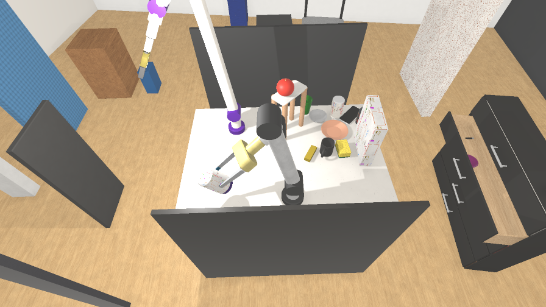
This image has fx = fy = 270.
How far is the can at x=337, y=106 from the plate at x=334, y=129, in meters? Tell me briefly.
0.12 meters or so.
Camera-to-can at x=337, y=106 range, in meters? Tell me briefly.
Maybe 1.48 meters.
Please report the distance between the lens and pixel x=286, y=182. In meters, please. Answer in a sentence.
I'd say 1.13 meters.
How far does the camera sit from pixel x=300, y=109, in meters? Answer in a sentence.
It's about 1.42 meters away.
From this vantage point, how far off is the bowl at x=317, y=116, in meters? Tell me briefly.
About 1.56 meters.
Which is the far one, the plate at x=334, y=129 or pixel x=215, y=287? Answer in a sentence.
Pixel x=215, y=287, it's more distant.
